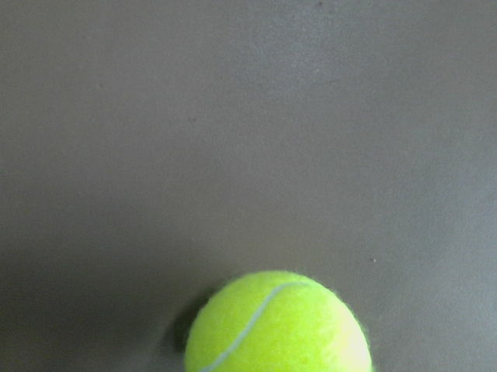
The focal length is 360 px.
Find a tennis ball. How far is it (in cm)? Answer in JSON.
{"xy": [273, 321], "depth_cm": 11.4}
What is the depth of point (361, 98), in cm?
17.1
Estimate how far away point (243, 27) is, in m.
0.160
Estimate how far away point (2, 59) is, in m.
0.146
